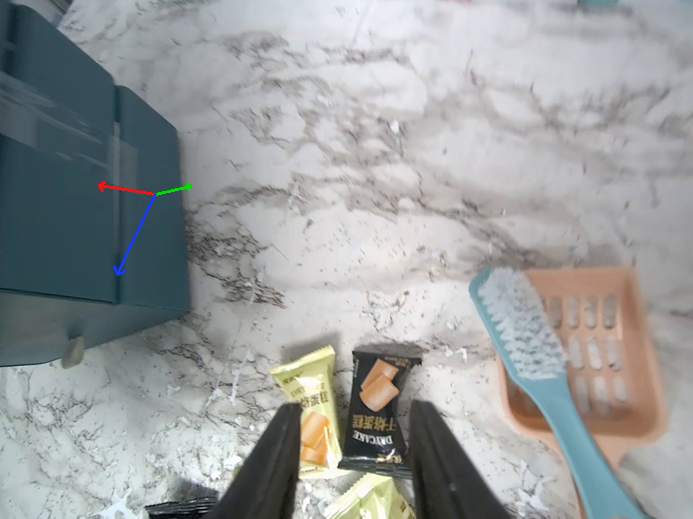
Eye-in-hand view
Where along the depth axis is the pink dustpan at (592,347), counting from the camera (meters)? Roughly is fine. 0.21 m.
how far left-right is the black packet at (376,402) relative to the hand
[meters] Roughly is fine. Right 0.02 m.
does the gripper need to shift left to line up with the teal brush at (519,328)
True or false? False.
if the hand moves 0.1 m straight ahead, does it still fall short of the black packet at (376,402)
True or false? False.
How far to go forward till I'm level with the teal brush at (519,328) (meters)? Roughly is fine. 0.09 m.
